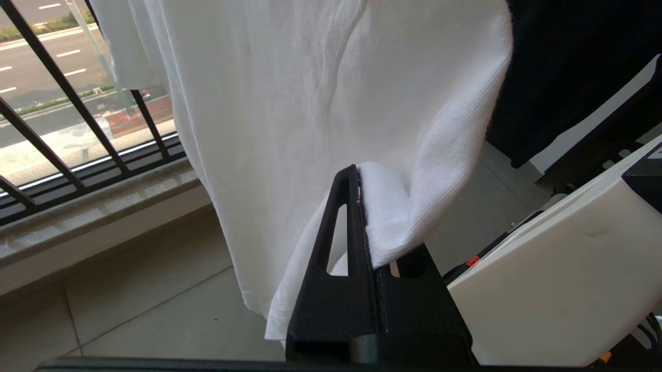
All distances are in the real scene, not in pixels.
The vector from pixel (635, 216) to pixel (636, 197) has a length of 0.012m.
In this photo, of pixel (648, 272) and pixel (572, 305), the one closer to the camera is pixel (648, 272).
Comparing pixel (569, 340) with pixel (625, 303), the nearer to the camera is pixel (625, 303).
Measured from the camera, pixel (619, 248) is 0.211m away.
